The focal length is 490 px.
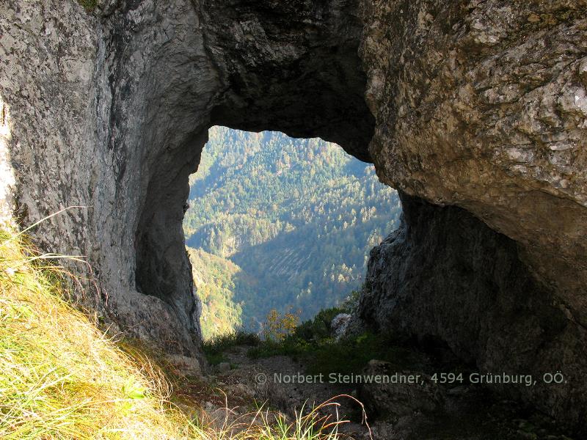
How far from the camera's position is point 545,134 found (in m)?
5.88

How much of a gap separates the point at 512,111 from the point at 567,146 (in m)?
0.78

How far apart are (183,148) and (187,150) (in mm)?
555

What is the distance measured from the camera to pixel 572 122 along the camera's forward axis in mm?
5660

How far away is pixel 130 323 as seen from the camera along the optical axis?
799 centimetres

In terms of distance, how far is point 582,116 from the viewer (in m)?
5.57

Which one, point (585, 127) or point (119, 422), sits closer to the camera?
point (119, 422)

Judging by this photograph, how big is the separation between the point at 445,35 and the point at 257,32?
6.04 m

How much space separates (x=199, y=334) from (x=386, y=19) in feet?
45.2

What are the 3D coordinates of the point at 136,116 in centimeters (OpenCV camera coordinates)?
(-314, -206, 983)

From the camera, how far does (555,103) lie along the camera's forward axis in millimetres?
5734

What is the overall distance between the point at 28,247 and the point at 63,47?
11.6 feet

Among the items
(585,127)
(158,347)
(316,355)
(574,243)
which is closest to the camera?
(585,127)

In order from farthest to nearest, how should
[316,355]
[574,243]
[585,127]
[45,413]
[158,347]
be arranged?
[316,355] → [158,347] → [574,243] → [585,127] → [45,413]

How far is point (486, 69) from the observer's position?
6336mm

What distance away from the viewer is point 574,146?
226 inches

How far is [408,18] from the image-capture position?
7707 mm

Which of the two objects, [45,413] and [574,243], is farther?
[574,243]

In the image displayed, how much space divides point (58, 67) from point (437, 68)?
565 centimetres

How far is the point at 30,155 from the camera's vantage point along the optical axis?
674 centimetres

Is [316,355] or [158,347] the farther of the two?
[316,355]

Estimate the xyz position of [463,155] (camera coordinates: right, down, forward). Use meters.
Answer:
(2.41, -0.91, 6.98)

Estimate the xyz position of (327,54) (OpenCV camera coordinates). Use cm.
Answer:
(86, -415, 1236)
